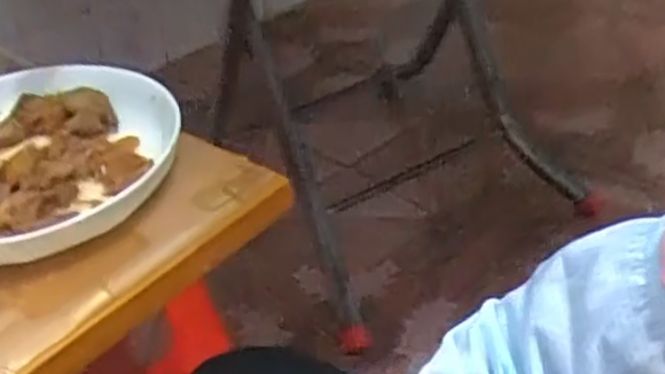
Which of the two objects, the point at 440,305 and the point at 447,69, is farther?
the point at 440,305

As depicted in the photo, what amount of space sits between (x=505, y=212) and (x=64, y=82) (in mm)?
928

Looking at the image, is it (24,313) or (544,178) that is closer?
(24,313)

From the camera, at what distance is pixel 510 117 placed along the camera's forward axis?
1.273 metres

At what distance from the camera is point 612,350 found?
279 millimetres

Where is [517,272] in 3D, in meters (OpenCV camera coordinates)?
(0.344, 0.159, 1.417)

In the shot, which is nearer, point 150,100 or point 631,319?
point 631,319

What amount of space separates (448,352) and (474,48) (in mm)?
798

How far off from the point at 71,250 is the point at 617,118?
134.7 cm

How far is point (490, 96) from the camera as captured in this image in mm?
1217

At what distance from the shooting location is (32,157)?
1.721 feet

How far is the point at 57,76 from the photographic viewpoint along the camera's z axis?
0.596 m

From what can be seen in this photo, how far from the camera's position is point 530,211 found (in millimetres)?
1332

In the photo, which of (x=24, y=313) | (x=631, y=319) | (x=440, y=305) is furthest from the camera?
(x=440, y=305)

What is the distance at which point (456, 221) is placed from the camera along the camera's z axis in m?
1.335

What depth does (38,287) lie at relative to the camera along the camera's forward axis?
446mm

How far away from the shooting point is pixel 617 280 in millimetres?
287

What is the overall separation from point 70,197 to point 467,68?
0.693 m

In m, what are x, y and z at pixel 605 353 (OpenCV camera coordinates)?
(0.101, 0.062, 0.280)

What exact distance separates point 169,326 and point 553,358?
0.522 metres

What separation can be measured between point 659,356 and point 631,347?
0.010m

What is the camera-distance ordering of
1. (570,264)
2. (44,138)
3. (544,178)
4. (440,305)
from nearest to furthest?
(570,264)
(44,138)
(440,305)
(544,178)

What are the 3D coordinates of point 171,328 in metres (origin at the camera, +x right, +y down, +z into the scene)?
(-0.162, 0.142, 0.757)
